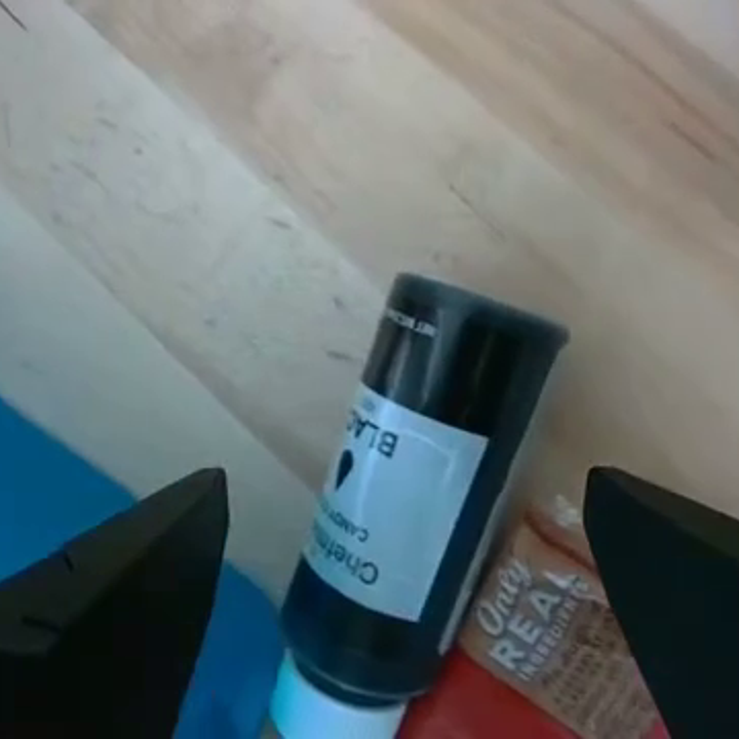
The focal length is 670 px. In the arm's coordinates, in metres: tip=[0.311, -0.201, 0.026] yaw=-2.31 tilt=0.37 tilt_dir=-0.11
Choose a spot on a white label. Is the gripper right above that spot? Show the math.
White label: at (409, 495)
Spot straight below the gripper: (417, 480)
Offset right in the picture ≈ -0.002 m
Offset up in the picture ≈ -0.003 m
Picture right, in the arm's axes = (cos(yaw), sin(yaw)) = (cos(-2.31), sin(-2.31)) = (-0.674, -0.739)
Picture up, in the arm's axes = (-sin(yaw), cos(yaw)) = (0.739, -0.674)
Move = offset right * picture right + offset up * picture up = -0.002 * (-0.674, -0.739) + (-0.003) * (0.739, -0.674) = (-0.001, 0.004) m
Target = tip + move = (0.311, -0.201) + (-0.001, 0.004) = (0.310, -0.197) m
Length of the move = sqrt((-0.001)^2 + 0.004^2) = 0.004 m
Lined up (within 0.02 m)? 0.004 < 0.02, so yes
